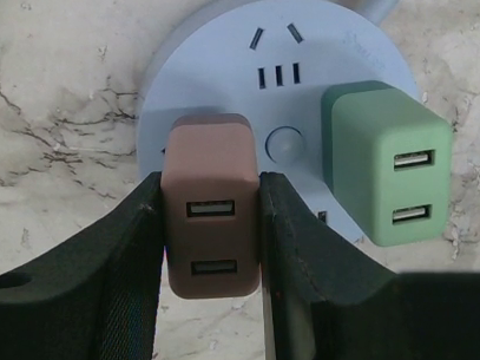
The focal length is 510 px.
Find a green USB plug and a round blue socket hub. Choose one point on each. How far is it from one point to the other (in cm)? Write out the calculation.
Green USB plug: at (386, 137), depth ≈ 14.4 cm
Round blue socket hub: at (270, 45), depth ≈ 17.6 cm
Difference in the image plane ≈ 4.3 cm
Depth difference = 17.6 − 14.4 = 3.2 cm
Distance = √(difference in the image plane² + depth difference²) = √(4.3² + 3.2²) = 5.4 cm
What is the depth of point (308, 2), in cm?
17.3
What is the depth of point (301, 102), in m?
0.185
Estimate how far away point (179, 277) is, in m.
0.134
